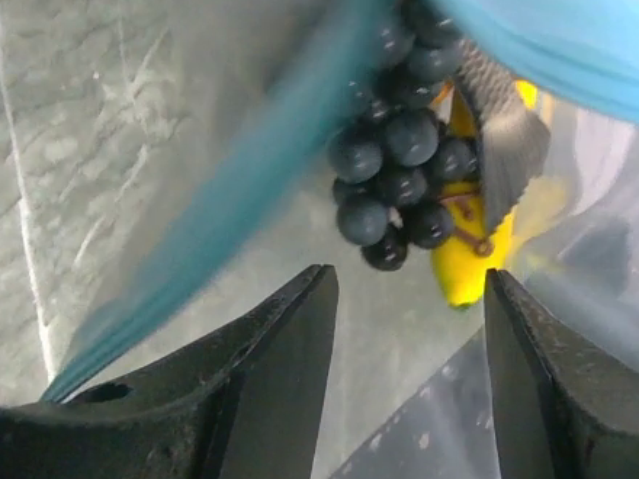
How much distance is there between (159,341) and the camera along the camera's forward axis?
0.25 m

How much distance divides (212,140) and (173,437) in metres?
0.19

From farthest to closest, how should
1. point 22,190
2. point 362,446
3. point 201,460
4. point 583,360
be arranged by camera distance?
point 362,446
point 22,190
point 583,360
point 201,460

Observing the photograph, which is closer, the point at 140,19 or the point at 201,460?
the point at 201,460

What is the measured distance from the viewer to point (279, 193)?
10.36 inches

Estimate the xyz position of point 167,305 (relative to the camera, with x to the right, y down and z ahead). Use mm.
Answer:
(-55, 24, 249)

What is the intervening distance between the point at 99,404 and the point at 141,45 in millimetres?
166

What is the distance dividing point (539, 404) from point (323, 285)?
0.07m

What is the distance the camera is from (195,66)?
231mm

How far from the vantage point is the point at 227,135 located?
24.5 centimetres

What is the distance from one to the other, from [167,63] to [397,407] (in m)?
0.22

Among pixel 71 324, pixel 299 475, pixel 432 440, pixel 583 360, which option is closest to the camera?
pixel 583 360

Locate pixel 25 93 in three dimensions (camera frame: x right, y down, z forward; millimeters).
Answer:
(-86, -44, 203)

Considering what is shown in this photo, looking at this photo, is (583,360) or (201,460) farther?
(583,360)

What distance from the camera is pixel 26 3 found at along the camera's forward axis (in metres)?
0.20

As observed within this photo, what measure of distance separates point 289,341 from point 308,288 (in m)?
0.03

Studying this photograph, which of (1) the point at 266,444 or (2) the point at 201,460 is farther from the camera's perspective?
(1) the point at 266,444

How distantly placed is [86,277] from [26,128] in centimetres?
5.3

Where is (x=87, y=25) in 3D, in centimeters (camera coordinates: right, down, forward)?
(-7.1, -6.7, 20.7)

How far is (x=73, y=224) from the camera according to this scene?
222mm

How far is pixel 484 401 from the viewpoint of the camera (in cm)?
39.7

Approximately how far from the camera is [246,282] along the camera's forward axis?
26.7cm

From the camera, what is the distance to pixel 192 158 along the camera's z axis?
0.24 m
